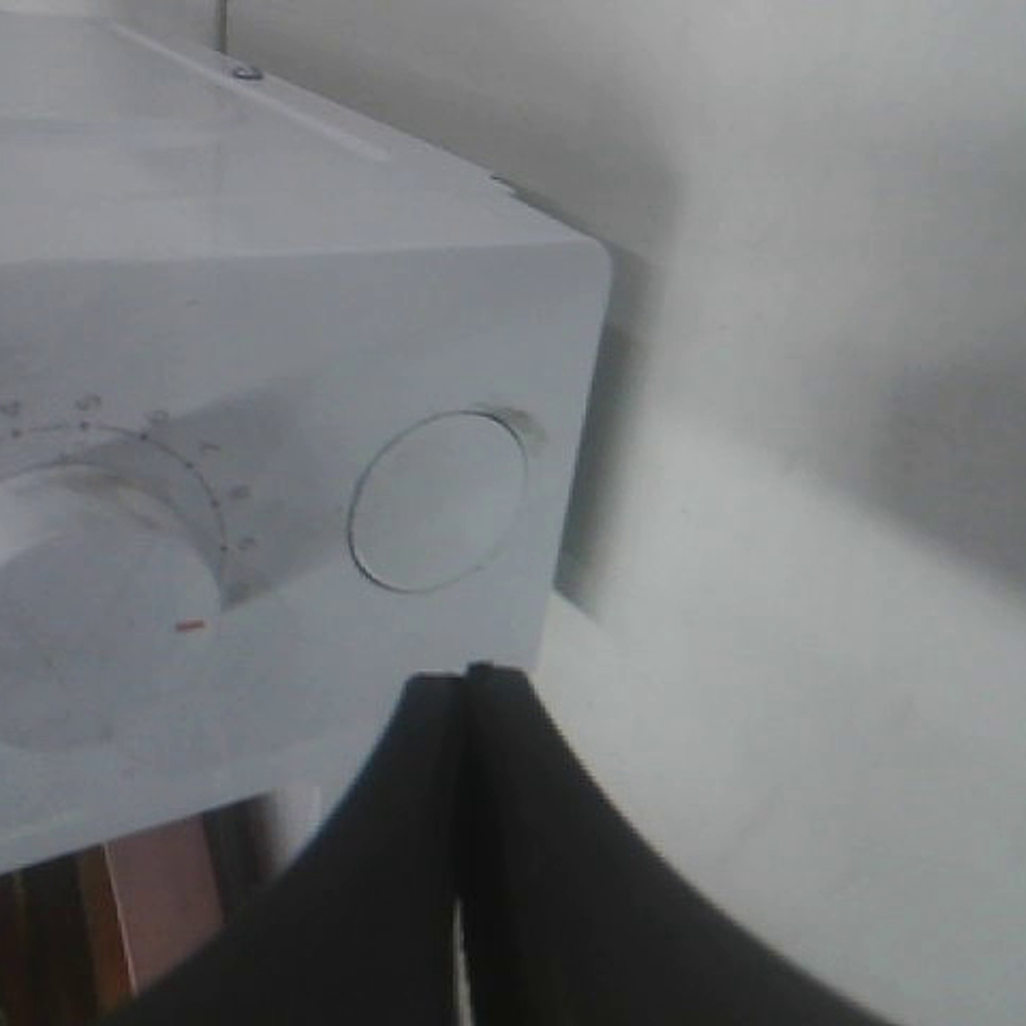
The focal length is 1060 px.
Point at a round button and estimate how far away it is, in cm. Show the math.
Pixel: (439, 496)
Edges: (366, 575), (511, 430)
Span in pixels = sqrt((511 - 366)**2 + (575 - 430)**2) = 205 px
Physical span ~ 3.5 cm
Distance from the camera = focal length * physical span / span in pixels = 1060 * 3.5 / 205 = 18.1 cm
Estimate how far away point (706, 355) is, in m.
0.19
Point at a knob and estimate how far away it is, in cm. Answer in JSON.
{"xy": [67, 612], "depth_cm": 13.6}
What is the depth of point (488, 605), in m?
0.20
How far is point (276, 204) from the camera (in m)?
0.17
